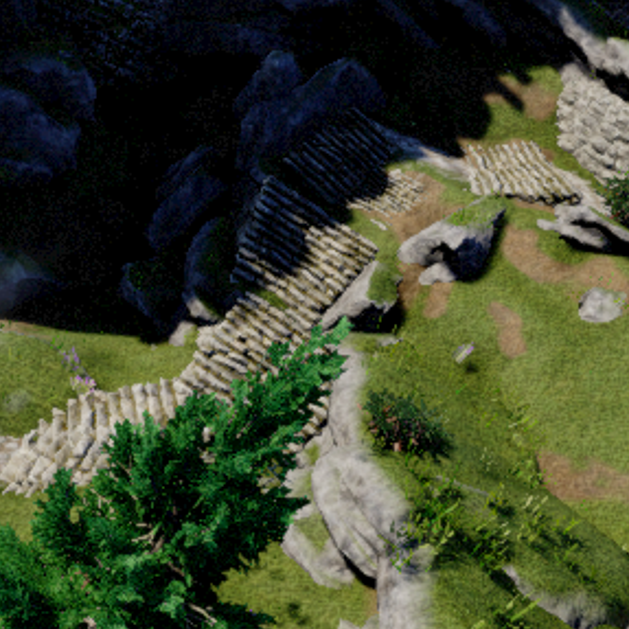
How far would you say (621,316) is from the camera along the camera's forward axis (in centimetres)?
2073

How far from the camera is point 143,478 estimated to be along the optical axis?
21.8ft

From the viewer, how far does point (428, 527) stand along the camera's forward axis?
1171 centimetres

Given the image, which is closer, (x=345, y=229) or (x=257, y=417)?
(x=257, y=417)

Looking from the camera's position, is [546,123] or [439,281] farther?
[546,123]

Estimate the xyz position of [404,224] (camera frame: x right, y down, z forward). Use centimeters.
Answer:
(272, -257, 2332)

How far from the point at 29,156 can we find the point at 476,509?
697 inches

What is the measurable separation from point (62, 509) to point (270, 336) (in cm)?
1200

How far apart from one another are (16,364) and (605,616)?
47.3 ft

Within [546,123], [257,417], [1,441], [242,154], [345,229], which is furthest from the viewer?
[546,123]

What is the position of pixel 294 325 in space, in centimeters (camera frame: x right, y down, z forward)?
(-60, 45, 1991)

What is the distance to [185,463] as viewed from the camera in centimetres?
706

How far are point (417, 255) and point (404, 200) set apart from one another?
2.87 metres

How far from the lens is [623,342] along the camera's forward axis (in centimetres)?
2014

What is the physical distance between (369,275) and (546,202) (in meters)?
7.22

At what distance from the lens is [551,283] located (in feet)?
71.3

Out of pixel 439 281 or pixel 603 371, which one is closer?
pixel 603 371

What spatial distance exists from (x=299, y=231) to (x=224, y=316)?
386 centimetres

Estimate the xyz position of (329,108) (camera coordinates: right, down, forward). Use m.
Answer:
(0.40, -6.85, 26.56)

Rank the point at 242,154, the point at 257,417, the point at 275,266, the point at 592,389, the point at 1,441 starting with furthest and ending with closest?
1. the point at 242,154
2. the point at 275,266
3. the point at 592,389
4. the point at 1,441
5. the point at 257,417

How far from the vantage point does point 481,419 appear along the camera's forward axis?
1802 cm

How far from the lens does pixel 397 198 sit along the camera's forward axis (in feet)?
79.9

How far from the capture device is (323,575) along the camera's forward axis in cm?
1254
